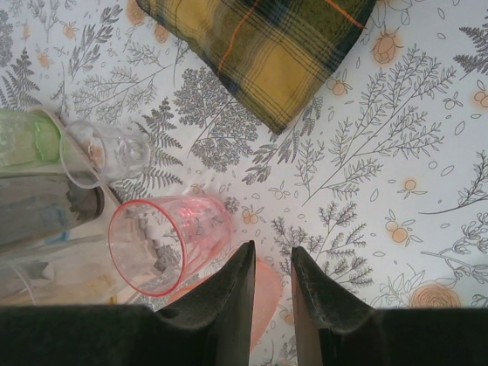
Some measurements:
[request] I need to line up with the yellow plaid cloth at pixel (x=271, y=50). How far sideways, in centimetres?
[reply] left: 0.3
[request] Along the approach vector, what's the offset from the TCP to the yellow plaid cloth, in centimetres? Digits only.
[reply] 19.1
